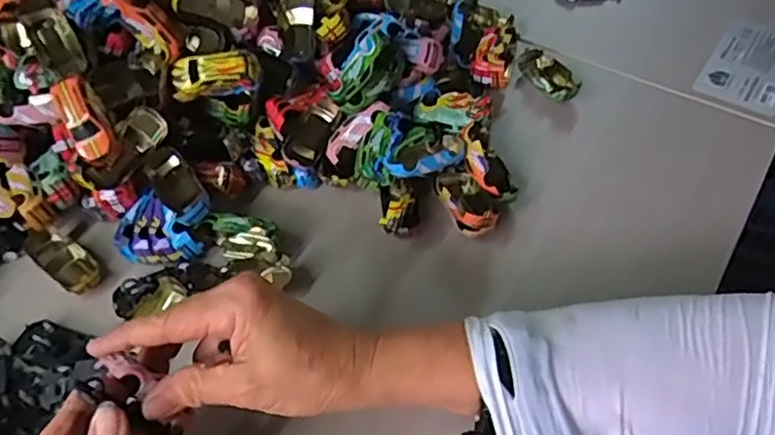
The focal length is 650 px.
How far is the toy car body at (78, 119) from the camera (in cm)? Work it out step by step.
Edges: (65, 78), (101, 160)
Physical size ≈ 6.1 cm
Size in the image = √((101 − 65)² + (160 − 78)²) = 90 px
Distance = focal length × physical size / size in the image = 650 × 6.1 / 90 = 44.1 cm
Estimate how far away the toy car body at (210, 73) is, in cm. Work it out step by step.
Edges: (171, 81), (260, 69)
Physical size ≈ 6.8 cm
Size in the image = √((260 − 171)² + (81 − 69)²) = 90 px
Distance = focal length × physical size / size in the image = 650 × 6.8 / 90 = 49.1 cm
